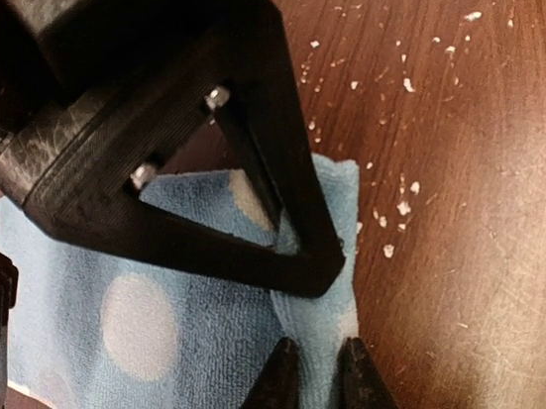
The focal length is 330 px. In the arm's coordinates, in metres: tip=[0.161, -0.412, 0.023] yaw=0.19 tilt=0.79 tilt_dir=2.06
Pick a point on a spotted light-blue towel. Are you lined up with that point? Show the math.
Spotted light-blue towel: pixel (111, 332)
Going straight down, the gripper lands at: (320, 354)
Offset right in the picture ≈ -0.094 m
Offset up in the picture ≈ -0.004 m
Picture right, in the arm's axes = (cos(yaw), sin(yaw)) = (cos(0.19), sin(0.19)) = (0.982, 0.189)
Picture up, in the arm's axes = (-sin(yaw), cos(yaw)) = (-0.189, 0.982)
Move = offset right × picture right + offset up × picture up = -0.094 × (0.982, 0.189) + (-0.004) × (-0.189, 0.982) = (-0.092, -0.022) m
Target = tip + move = (0.161, -0.412) + (-0.092, -0.022) = (0.069, -0.434) m
Length of the move = √((-0.092)² + (-0.022)²) = 0.095 m
Lined up (within 0.02 m)? 0.095 ≥ 0.02, so no
